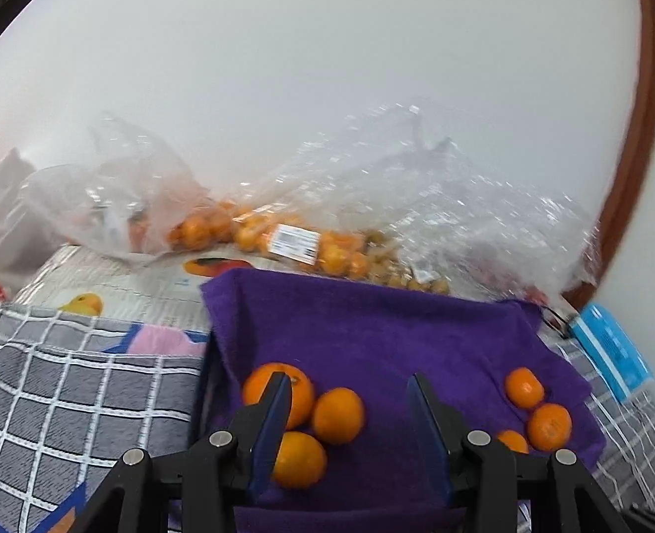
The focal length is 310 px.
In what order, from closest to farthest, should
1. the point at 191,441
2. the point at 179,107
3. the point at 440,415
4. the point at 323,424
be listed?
the point at 440,415
the point at 191,441
the point at 323,424
the point at 179,107

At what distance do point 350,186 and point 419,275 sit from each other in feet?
0.453

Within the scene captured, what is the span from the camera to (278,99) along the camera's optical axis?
366 mm

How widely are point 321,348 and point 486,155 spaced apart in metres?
0.403

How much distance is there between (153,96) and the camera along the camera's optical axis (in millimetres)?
334

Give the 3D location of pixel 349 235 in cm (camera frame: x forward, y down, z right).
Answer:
(37.9, -3.8, 2.7)

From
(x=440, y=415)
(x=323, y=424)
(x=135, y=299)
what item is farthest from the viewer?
(x=135, y=299)

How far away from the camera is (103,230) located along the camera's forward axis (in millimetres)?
261

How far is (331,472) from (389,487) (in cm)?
3.8

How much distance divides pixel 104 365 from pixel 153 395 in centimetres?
5.3

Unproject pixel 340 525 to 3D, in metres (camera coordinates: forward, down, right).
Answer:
(0.104, 0.118, 0.004)

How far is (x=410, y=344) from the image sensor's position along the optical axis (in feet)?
0.903

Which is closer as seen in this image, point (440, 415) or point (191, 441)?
point (440, 415)

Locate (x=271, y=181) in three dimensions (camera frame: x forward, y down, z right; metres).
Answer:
(0.357, -0.103, -0.069)

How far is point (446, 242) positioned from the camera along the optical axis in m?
0.353

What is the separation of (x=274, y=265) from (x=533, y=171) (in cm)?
46.8

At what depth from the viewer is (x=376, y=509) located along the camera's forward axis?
0.364ft

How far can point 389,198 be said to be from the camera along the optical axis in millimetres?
382

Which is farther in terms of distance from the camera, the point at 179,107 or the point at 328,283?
the point at 179,107

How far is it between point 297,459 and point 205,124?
16.16 inches

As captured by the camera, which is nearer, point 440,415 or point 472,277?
point 440,415

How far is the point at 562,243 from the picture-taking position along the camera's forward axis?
305 mm

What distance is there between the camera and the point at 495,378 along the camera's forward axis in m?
0.248
